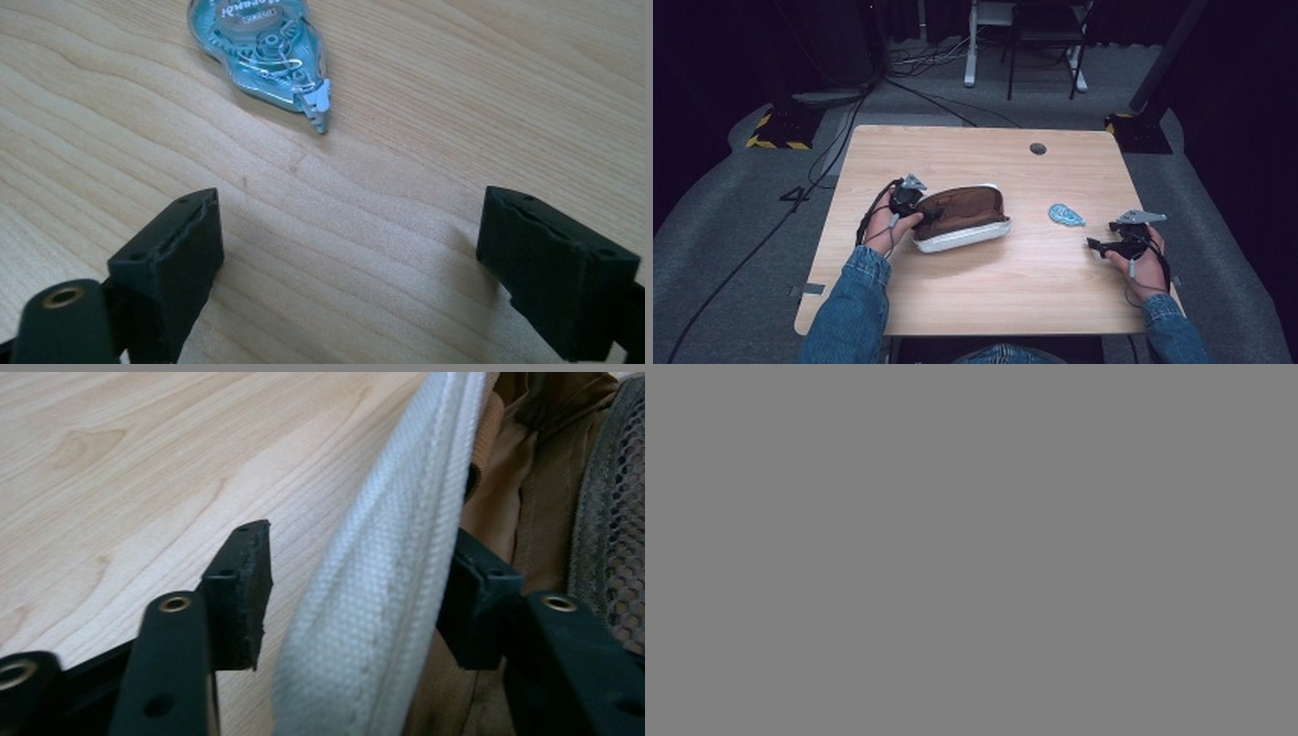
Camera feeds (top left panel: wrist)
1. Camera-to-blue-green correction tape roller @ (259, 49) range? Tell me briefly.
133 mm, roughly.
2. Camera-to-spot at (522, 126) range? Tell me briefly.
128 mm, roughly.
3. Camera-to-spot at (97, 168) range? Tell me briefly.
118 mm, roughly.
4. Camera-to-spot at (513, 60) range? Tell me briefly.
145 mm, roughly.
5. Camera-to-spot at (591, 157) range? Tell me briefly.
122 mm, roughly.
